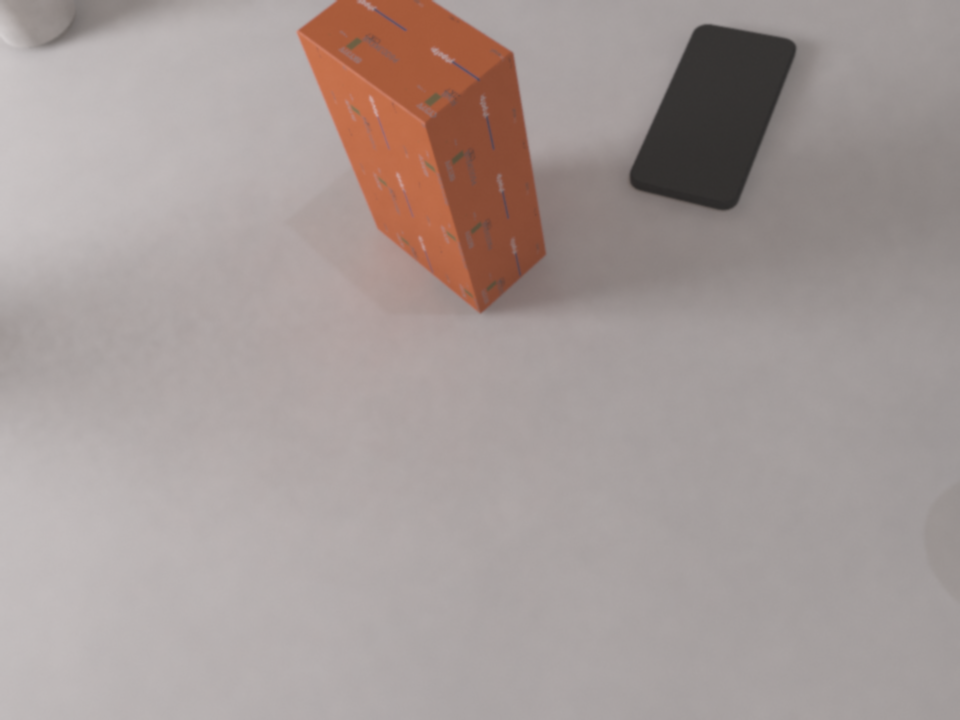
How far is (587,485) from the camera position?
570mm

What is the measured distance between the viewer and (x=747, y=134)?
664mm

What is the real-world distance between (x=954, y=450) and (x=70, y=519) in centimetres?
53.3

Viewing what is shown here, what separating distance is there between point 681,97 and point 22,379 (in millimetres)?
501

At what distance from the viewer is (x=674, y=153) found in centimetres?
66.6

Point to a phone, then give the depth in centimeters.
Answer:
(713, 116), 67.6 centimeters

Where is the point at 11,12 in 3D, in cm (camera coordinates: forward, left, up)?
(79.6, 38.5, 28.5)

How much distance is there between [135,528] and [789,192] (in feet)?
1.558

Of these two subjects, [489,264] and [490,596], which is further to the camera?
[489,264]

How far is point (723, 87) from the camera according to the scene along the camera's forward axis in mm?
687

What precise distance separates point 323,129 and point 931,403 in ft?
1.527

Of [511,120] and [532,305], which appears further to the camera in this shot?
[532,305]

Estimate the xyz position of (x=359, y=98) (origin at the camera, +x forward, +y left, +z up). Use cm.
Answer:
(52.4, 6.5, 14.1)

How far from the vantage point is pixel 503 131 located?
0.530 metres

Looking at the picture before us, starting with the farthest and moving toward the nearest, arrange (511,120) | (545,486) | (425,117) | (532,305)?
(532,305)
(545,486)
(511,120)
(425,117)

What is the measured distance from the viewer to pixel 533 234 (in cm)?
62.2

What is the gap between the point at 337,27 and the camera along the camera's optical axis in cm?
52.2

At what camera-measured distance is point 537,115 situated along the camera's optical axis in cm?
71.2
